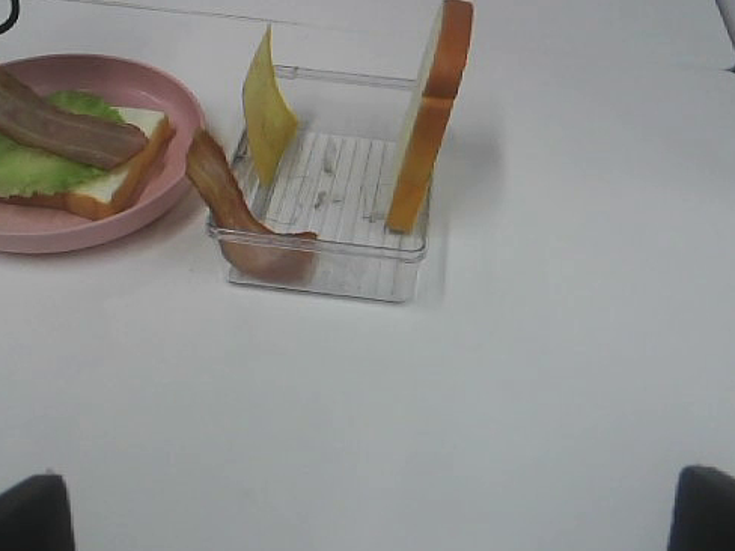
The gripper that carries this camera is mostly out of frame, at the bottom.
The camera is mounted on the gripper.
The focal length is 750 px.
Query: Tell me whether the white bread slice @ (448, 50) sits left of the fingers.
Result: No
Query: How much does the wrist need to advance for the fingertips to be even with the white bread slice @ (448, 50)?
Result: Around 34.5 cm
